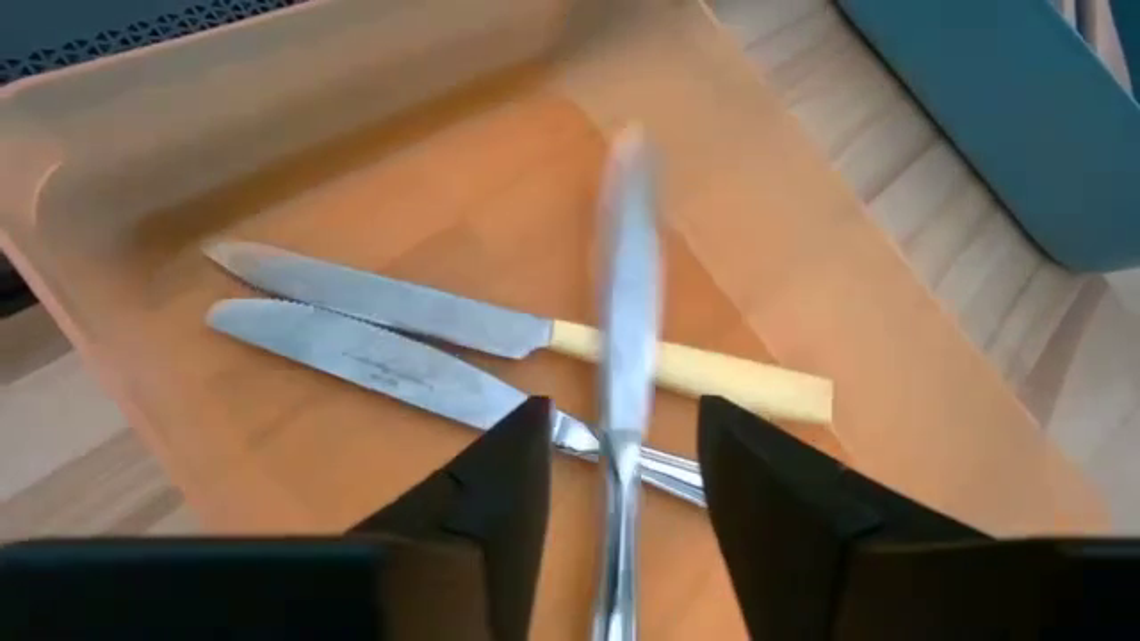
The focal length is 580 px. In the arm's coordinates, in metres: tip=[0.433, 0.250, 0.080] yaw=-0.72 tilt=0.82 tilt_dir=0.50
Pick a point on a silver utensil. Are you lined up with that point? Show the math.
Silver utensil: pixel (631, 308)
Spot straight below the gripper: (519, 484)
Offset right in the image ≈ 0.031 m
Offset up in the image ≈ 0.055 m
Image right, in the arm's axes = (cos(yaw), sin(yaw)) = (cos(-0.72), sin(-0.72)) = (0.752, -0.659)
Image up, in the arm's axes = (-sin(yaw), cos(yaw)) = (0.659, 0.752)
Move = offset right × image right + offset up × image up = 0.031 × (0.752, -0.659) + 0.055 × (0.659, 0.752) = (0.060, 0.021) m
New position = tip + move = (0.433, 0.250) + (0.060, 0.021) = (0.493, 0.271) m
Length of the move = √(0.060² + 0.021²) = 0.064 m
Lined up (within 0.02 m)? 0.064 ≥ 0.02, so no
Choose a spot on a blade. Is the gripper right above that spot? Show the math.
Blade: pixel (414, 308)
Spot straight below the gripper: (519, 484)
Offset right in the image ≈ -0.038 m
Offset up in the image ≈ 0.051 m
Image right, in the arm's axes = (cos(yaw), sin(yaw)) = (cos(-0.72), sin(-0.72)) = (0.752, -0.659)
Image up, in the arm's axes = (-sin(yaw), cos(yaw)) = (0.659, 0.752)
Move = offset right × image right + offset up × image up = -0.038 × (0.752, -0.659) + 0.051 × (0.659, 0.752) = (0.005, 0.063) m
New position = tip + move = (0.433, 0.250) + (0.005, 0.063) = (0.438, 0.313) m
Length of the move = √(0.005² + 0.063²) = 0.063 m
Lined up (within 0.02 m)? 0.063 ≥ 0.02, so no
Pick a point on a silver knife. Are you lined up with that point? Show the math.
Silver knife: pixel (346, 348)
Spot straight below the gripper: (519, 484)
Offset right in the image ≈ -0.056 m
Offset up in the image ≈ 0.035 m
Image right, in the arm's axes = (cos(yaw), sin(yaw)) = (cos(-0.72), sin(-0.72)) = (0.752, -0.659)
Image up, in the arm's axes = (-sin(yaw), cos(yaw)) = (0.659, 0.752)
Move = offset right × image right + offset up × image up = -0.056 × (0.752, -0.659) + 0.035 × (0.659, 0.752) = (-0.019, 0.063) m
New position = tip + move = (0.433, 0.250) + (-0.019, 0.063) = (0.414, 0.313) m
Length of the move = √((-0.019)² + 0.063²) = 0.066 m
Lined up (within 0.02 m)? 0.066 ≥ 0.02, so no
